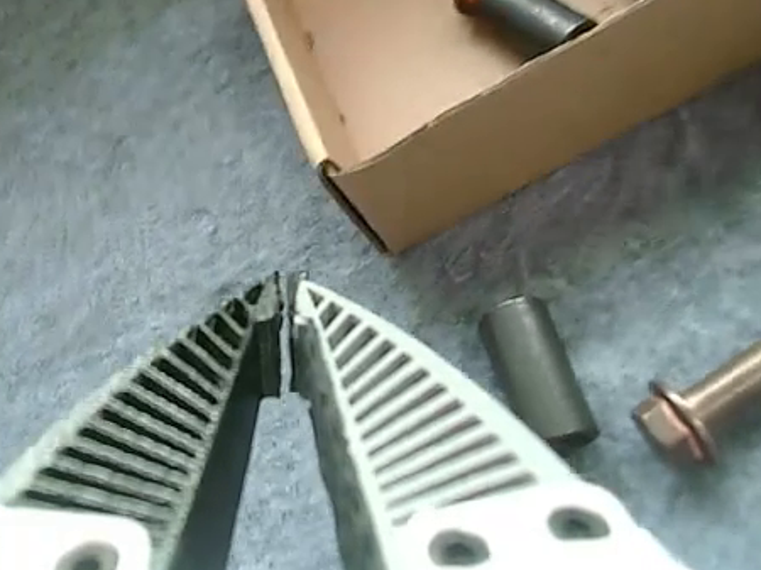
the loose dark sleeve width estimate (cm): 1.7
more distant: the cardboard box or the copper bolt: cardboard box
